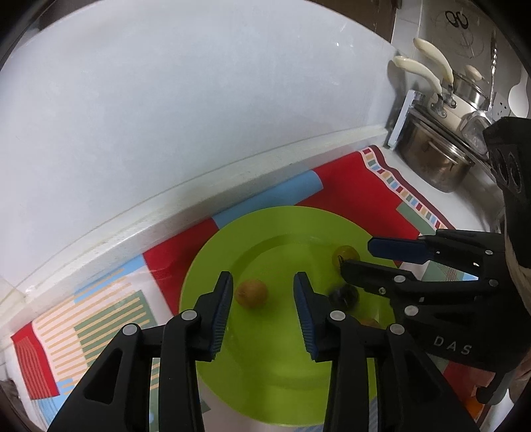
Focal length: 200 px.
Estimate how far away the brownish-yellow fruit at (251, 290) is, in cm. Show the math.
Actual size ≈ 2.4 cm
Endpoints: (251, 279), (251, 308)
Apparent size = 308 − 279 = 29 px
Depth = focal length × actual size / apparent size = 200 × 2.4 / 29 = 16.6 cm
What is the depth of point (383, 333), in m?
0.065
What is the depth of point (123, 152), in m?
0.125
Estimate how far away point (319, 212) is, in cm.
22.7
